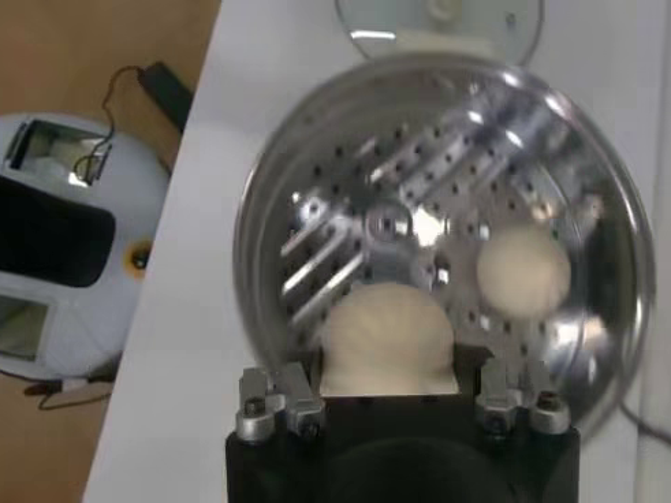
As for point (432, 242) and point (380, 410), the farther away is point (432, 242).
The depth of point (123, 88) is 134 cm.
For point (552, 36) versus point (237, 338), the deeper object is point (552, 36).
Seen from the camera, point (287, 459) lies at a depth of 14 cm.
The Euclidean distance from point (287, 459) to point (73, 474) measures 126 cm.
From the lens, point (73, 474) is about 113 cm away.
